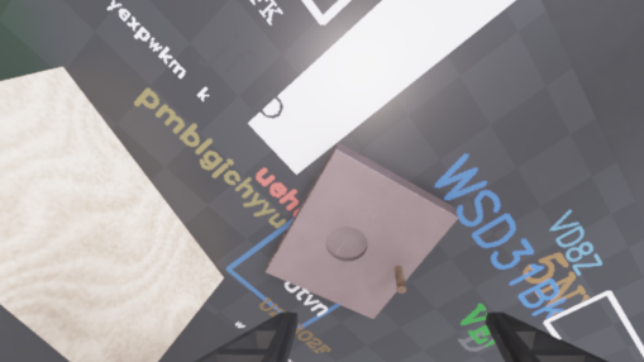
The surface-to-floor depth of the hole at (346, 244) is 4 mm.
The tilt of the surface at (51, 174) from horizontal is 75 deg.
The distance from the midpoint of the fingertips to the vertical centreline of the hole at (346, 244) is 39 mm.
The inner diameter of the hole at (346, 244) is 27 mm.
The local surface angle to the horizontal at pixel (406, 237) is 0 deg.
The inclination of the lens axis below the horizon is 66 deg.
